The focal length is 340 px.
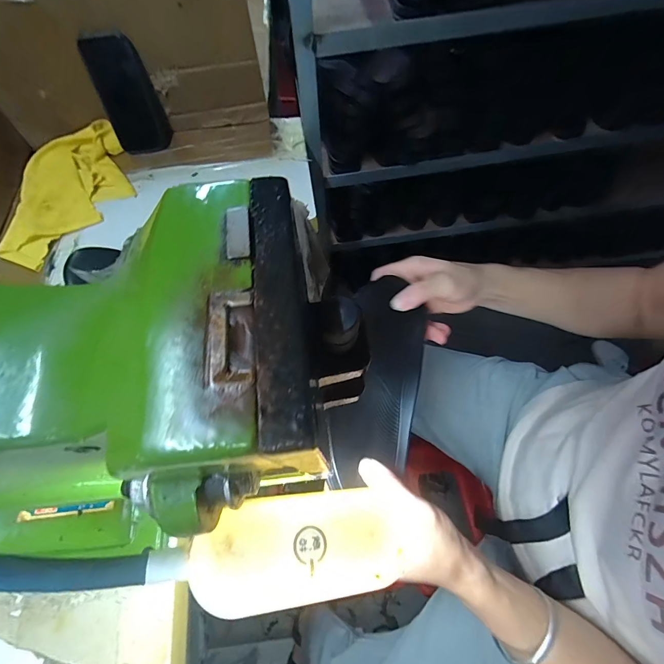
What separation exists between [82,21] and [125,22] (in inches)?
2.62

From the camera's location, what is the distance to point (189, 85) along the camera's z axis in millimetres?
623

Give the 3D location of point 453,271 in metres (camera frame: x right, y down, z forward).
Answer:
(0.123, -0.061, 0.345)

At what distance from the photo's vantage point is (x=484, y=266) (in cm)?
36.2

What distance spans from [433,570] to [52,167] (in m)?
0.855

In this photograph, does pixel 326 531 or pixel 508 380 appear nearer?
pixel 326 531

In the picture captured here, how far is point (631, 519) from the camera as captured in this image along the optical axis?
0.800ft

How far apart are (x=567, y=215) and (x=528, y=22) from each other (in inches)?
22.33

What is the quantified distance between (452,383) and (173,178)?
611 millimetres

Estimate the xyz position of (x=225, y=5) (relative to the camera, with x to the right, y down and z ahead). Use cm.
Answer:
(-17.3, -52.8, 54.1)

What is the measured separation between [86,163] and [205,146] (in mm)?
220

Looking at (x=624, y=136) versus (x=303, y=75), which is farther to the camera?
(x=624, y=136)

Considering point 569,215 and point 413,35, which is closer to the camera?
point 413,35

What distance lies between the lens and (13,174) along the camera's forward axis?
621 millimetres

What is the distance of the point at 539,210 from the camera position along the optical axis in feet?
3.042

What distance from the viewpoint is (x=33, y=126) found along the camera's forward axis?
638 mm

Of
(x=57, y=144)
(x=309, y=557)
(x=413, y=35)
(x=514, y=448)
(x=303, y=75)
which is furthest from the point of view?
(x=57, y=144)

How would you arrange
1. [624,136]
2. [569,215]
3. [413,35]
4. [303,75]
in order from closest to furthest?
[413,35], [303,75], [624,136], [569,215]

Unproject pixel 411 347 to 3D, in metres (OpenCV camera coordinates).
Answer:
(0.081, 0.016, 0.348)

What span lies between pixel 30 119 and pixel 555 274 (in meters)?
0.928

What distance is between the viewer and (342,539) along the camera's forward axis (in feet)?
0.385

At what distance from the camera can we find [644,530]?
8.95 inches

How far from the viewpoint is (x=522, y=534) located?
391 mm
